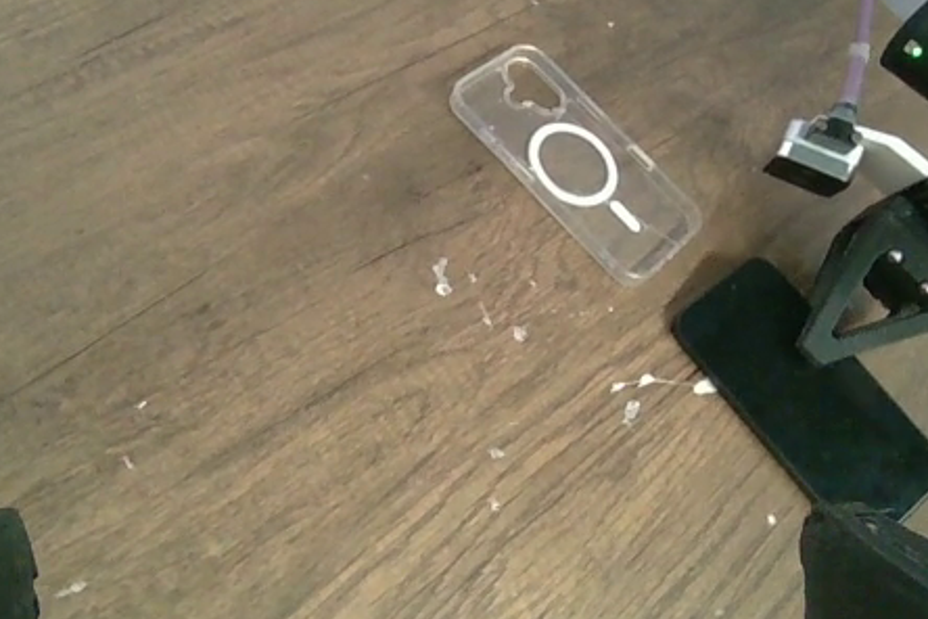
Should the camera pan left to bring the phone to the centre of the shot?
no
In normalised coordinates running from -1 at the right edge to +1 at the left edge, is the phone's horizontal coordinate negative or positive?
negative
